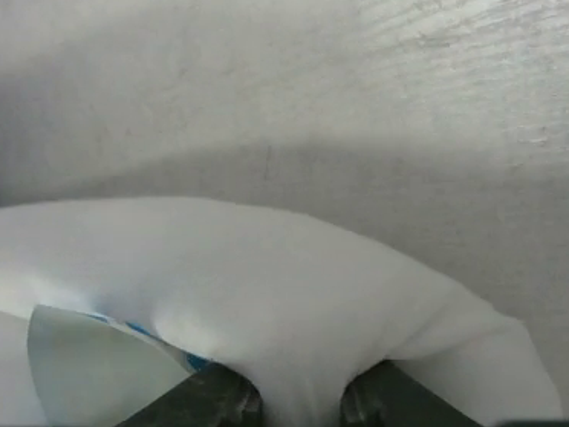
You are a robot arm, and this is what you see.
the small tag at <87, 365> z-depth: 16.6cm
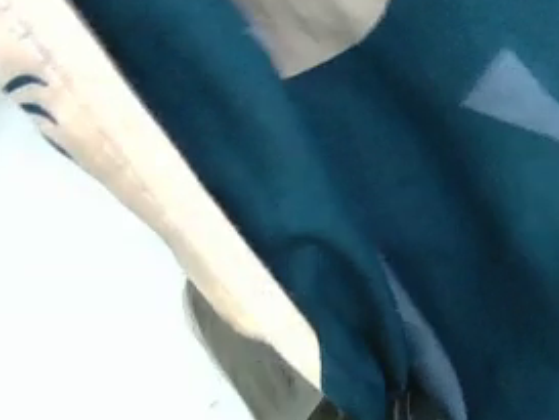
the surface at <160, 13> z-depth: 15.5cm
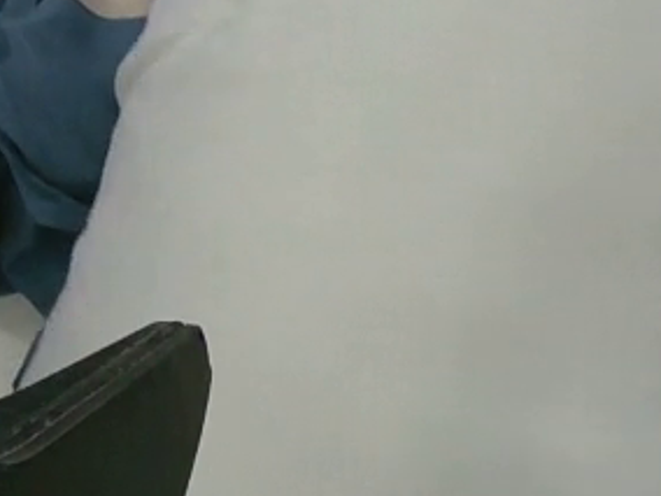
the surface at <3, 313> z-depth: 62.3cm
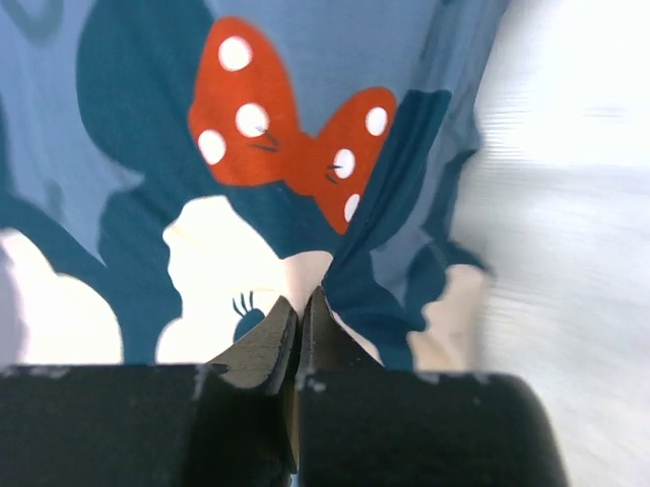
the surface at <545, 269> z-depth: 28.4cm
